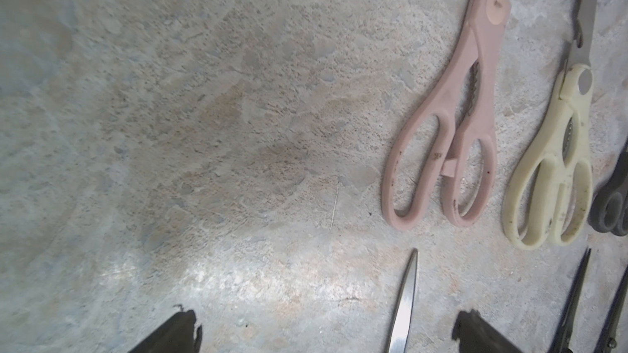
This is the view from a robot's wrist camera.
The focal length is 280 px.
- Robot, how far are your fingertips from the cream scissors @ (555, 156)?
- 18.3 centimeters
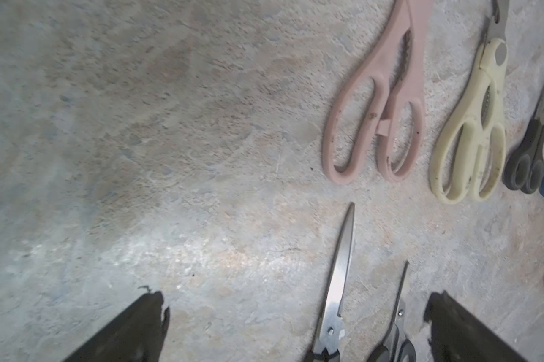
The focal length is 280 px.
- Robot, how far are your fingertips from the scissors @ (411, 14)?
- 15.7 centimeters
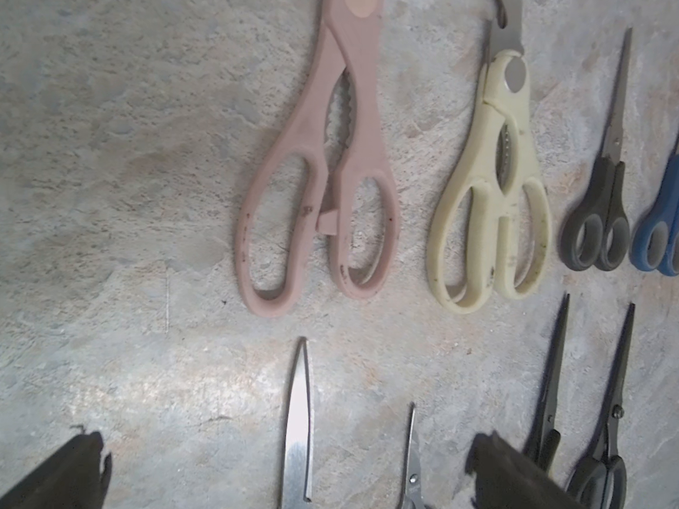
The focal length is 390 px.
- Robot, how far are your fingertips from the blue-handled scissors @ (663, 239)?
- 31.5 centimeters
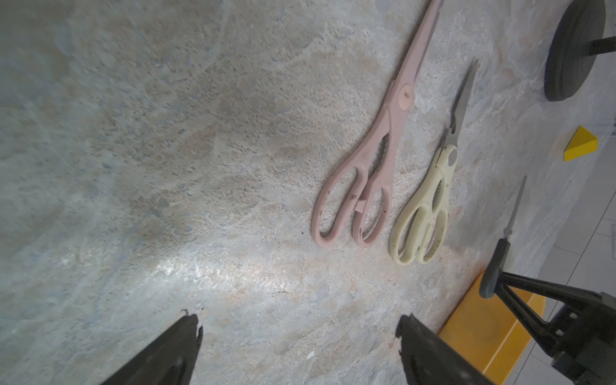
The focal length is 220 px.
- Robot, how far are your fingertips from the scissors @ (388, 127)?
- 14.2 centimeters
